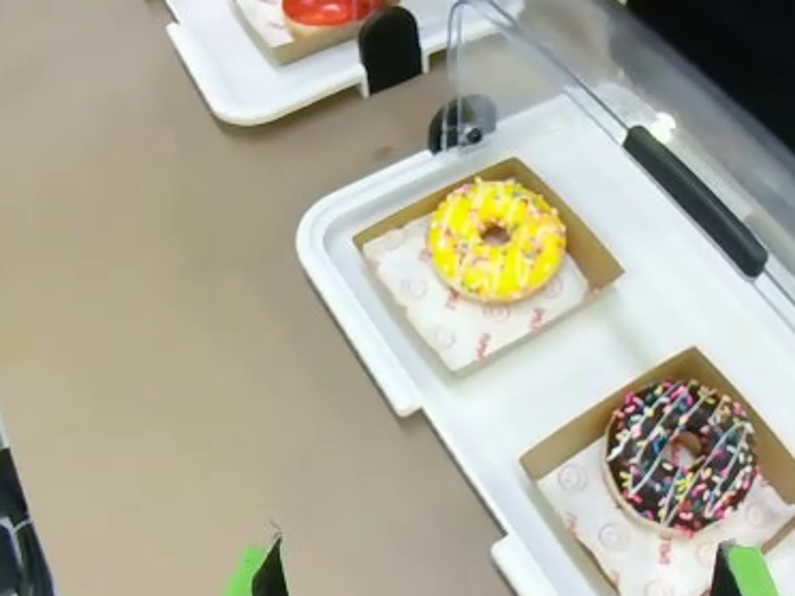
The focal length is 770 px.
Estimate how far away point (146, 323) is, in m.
0.53
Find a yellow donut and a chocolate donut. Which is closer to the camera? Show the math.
Yellow donut: at (499, 238), depth ≈ 52.9 cm
Chocolate donut: at (680, 438), depth ≈ 44.9 cm
Compare the depths: 44.9 < 52.9
Answer: chocolate donut
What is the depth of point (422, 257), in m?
0.54
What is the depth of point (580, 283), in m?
0.54
